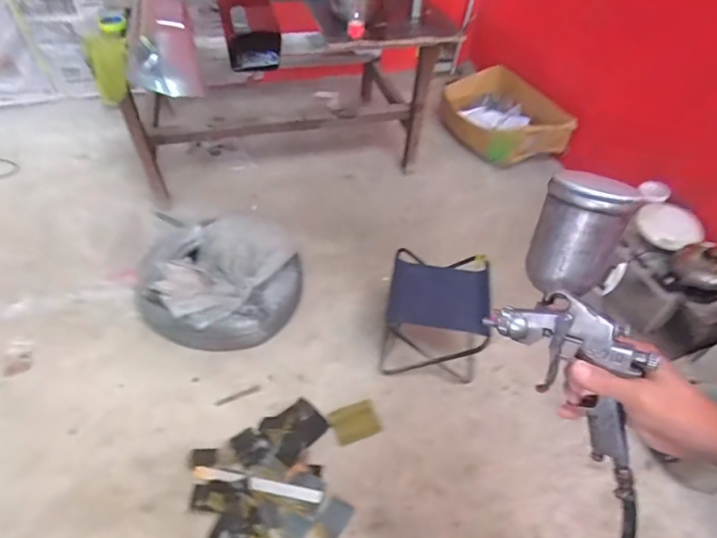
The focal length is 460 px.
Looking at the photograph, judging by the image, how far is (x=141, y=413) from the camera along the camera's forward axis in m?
1.379

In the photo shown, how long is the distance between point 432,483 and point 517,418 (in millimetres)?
355

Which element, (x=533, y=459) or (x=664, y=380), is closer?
(x=664, y=380)

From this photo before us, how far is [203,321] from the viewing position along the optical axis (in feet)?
4.662

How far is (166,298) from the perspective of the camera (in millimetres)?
1435

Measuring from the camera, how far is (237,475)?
127.5 cm

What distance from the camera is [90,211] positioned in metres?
1.898

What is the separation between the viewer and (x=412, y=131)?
2.291 metres

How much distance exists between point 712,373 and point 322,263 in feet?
4.410

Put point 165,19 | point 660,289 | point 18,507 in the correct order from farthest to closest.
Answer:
point 660,289, point 165,19, point 18,507

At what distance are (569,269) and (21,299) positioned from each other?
1878 millimetres

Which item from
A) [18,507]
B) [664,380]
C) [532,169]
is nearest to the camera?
[664,380]

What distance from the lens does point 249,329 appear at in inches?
58.07

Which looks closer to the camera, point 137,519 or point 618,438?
point 618,438

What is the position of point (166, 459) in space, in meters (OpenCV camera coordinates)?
(-0.538, 0.533, 1.276)

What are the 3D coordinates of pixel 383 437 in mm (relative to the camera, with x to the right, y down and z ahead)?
(78, 515, 1393)

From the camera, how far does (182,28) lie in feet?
4.700

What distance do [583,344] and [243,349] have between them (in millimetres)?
1260

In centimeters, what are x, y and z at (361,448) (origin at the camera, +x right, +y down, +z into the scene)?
(0.8, 53.4, 135.2)

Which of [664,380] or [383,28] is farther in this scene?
[383,28]

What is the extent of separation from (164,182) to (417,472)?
1.537m

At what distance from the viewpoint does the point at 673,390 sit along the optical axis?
1.255ft

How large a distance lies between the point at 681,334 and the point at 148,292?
1821 mm
